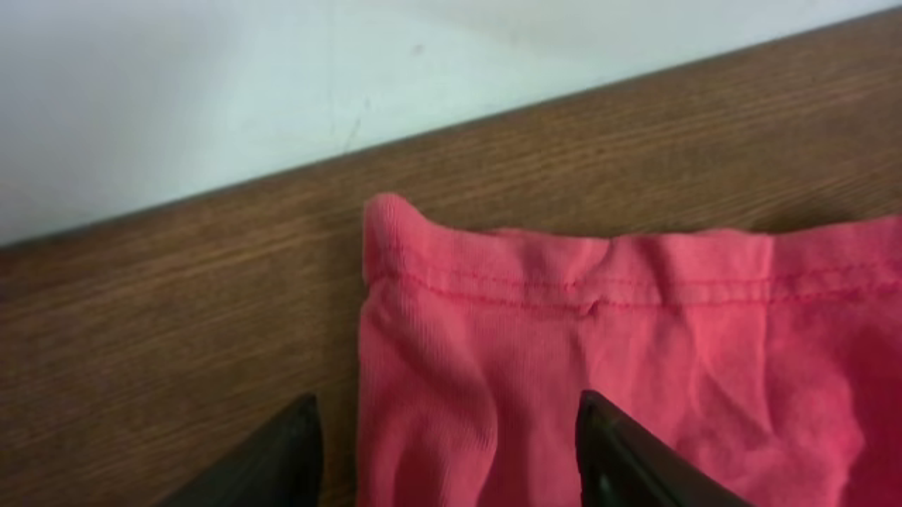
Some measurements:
<question>the move, not forward, that aims the claw at the red fabric near (727, 328) in cm? Digits only. Use signs: + is right and down.</question>
<answer>(7.4, -0.1)</answer>
<question>Find the depth of the red fabric near (727, 328). Measure in cm. Digits only.</question>
<answer>12.1</answer>
